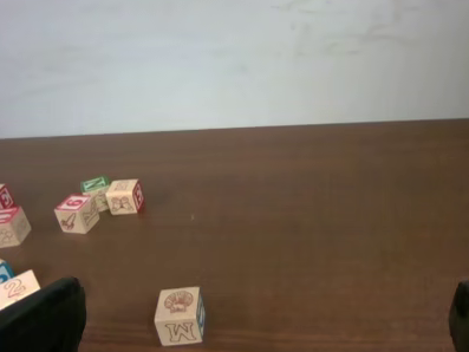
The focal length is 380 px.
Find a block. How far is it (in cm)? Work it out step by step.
Location: (181, 312)
Edge pixels: (177, 288), (182, 343)
Apparent size = sqrt((182 - 177)**2 + (343 - 288)**2) = 55 px
Real size ~ 4.0 cm
Distance from the camera = focal length * real size / apparent size = 380 * 4.0 / 55 = 27.6 cm
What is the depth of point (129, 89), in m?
0.620
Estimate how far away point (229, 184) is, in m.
0.483
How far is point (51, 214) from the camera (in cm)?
45.3
